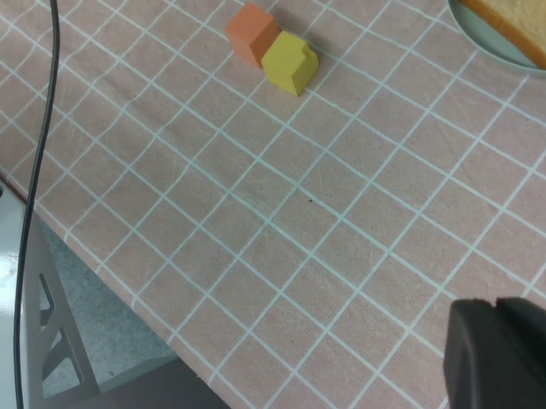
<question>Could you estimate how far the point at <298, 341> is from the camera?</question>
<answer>15.8 inches</answer>
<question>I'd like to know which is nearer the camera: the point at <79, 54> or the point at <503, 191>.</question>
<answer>the point at <503, 191></answer>
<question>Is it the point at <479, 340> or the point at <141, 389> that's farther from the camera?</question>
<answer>the point at <141, 389></answer>
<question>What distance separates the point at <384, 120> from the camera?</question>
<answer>17.7 inches</answer>
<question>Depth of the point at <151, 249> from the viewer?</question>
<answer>18.0 inches</answer>
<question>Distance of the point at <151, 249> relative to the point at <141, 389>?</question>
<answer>11.8 inches</answer>
